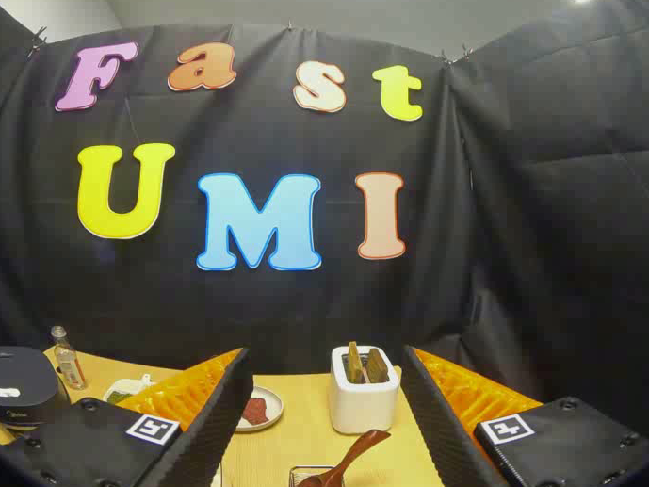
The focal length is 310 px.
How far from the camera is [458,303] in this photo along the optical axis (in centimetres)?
99.1

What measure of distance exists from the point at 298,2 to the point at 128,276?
150.9 centimetres

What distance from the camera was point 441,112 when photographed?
1112mm

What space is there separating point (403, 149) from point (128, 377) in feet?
4.125

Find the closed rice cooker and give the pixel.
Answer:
[8,385]

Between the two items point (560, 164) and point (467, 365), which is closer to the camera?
point (560, 164)

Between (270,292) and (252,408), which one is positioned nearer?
(252,408)

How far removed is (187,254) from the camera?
2.675 ft

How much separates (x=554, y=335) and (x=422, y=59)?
1.391 metres

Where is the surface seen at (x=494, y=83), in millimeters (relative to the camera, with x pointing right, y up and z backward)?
(696, 726, -913)

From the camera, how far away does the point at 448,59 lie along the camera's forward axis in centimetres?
118.3

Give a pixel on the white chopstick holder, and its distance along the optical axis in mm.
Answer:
(364, 397), 507 mm

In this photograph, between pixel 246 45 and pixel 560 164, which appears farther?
pixel 246 45

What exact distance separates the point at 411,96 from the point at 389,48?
0.304 meters

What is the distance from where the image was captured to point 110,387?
0.560m

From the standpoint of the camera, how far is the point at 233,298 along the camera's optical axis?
2.772ft

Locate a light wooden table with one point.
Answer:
[382,485]

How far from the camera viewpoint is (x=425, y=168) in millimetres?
1056

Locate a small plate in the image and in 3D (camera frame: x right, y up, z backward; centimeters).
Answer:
[273,411], at (-11.8, -44.4, -59.5)

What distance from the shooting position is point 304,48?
36.64 inches

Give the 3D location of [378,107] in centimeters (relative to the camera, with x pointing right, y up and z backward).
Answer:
(20.3, 57.7, -101.9)

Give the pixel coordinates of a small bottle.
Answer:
(69, 360)
